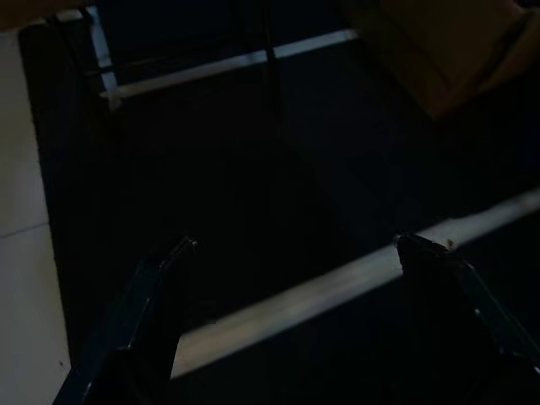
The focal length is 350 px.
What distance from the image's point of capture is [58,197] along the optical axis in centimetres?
77.0

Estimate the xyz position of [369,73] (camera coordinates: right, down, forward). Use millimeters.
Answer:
(257, -341, 911)

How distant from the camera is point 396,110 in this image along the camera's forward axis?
0.873 meters

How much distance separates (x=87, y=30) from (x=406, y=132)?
0.881 metres

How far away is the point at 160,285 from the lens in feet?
0.256

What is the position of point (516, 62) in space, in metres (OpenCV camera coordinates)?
(0.484, -0.277, 0.677)

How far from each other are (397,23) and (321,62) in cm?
21.2

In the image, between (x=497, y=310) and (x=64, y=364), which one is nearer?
(x=497, y=310)

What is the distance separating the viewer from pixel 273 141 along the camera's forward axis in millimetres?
837

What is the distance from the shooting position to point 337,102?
878mm

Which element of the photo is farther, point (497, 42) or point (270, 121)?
point (270, 121)

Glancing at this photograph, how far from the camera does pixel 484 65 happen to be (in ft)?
2.171

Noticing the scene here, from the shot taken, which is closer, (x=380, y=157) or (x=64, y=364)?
(x=64, y=364)

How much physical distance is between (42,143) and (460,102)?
0.999 meters

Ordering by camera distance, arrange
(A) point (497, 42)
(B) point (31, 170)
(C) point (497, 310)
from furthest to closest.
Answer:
(B) point (31, 170)
(A) point (497, 42)
(C) point (497, 310)

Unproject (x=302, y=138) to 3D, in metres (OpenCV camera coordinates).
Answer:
(0.074, -0.155, 0.841)

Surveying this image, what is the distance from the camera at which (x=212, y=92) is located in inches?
34.68

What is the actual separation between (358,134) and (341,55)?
9.80 inches

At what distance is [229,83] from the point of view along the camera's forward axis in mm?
891

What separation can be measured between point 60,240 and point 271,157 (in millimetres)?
497

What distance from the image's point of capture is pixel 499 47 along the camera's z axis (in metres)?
0.623

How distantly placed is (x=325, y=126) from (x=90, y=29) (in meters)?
0.683

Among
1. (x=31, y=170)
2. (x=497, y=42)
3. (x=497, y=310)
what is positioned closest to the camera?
(x=497, y=310)
